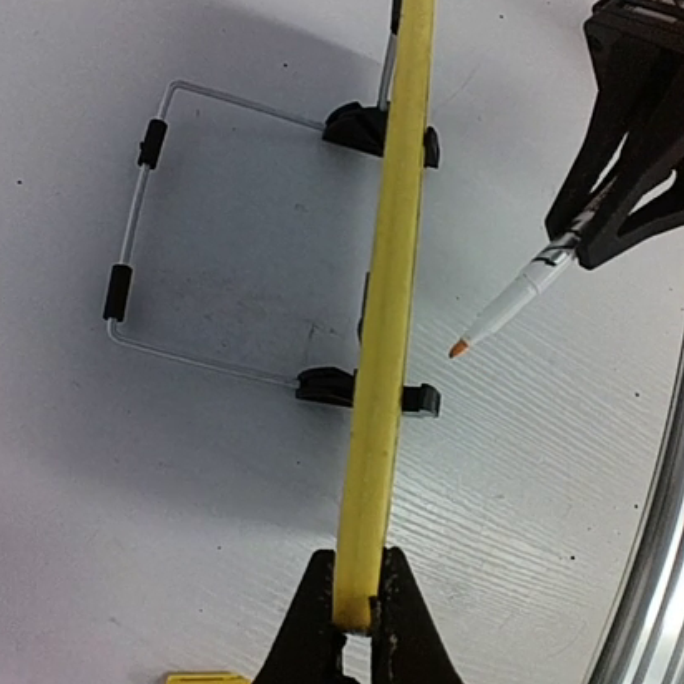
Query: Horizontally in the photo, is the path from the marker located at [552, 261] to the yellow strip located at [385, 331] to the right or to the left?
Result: Left.
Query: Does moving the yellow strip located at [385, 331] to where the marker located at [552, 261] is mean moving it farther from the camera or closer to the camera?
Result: Farther.
